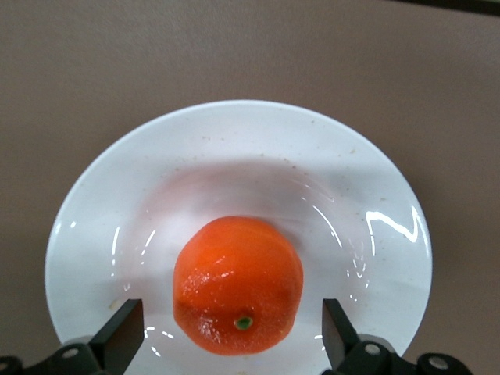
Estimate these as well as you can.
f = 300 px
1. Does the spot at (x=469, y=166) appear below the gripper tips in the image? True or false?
False.
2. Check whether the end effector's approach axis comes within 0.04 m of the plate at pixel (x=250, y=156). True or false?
False.
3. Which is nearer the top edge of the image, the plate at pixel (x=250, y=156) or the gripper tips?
The plate at pixel (x=250, y=156).
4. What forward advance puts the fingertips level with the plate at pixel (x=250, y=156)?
1.1 cm.
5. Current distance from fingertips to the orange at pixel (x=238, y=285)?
2.6 cm.
